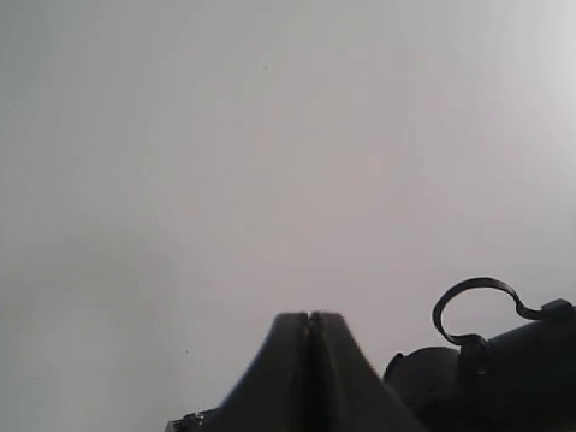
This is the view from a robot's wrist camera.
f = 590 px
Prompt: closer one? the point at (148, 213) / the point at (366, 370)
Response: the point at (366, 370)

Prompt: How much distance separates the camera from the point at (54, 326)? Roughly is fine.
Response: 64cm

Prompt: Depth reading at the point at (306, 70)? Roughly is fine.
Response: 76cm

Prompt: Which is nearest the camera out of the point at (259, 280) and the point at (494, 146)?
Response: the point at (259, 280)

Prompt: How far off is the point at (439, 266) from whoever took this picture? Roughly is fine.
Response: 97cm

